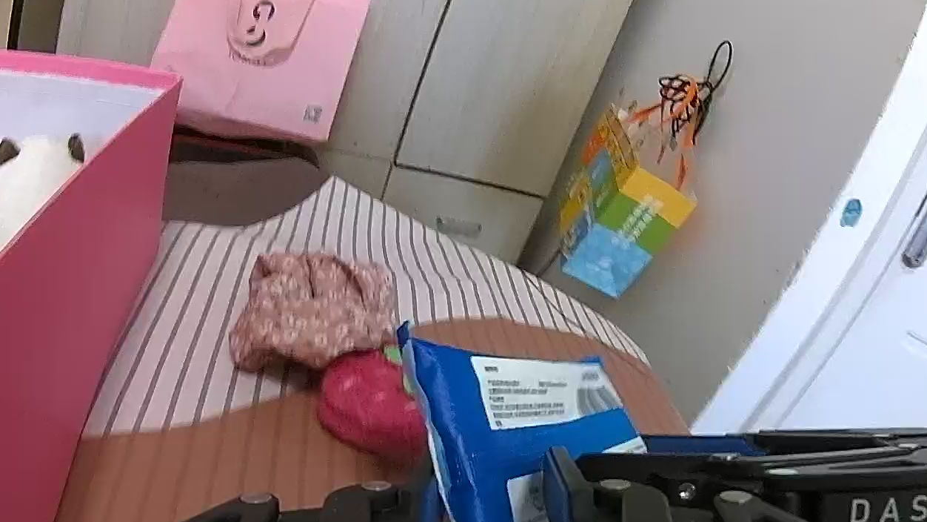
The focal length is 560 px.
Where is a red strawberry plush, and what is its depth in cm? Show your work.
Pixel: (371, 405)
Opposite edges: (348, 355), (387, 461)
Size in pixels = √((387 - 348)² + (461 - 355)²) = 113 px
Real size ≈ 4.9 cm
Depth = focal length · real size / size in pixels = 560 · 4.9 / 113 = 24.3 cm
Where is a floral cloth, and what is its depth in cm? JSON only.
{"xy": [311, 309], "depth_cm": 24.4}
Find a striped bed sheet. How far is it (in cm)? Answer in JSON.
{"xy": [204, 357], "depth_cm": 24.6}
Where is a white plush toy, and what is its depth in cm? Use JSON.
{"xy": [27, 187], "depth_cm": 18.5}
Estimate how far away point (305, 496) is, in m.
0.21
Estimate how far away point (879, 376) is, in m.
0.70
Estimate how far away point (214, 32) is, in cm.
67.7
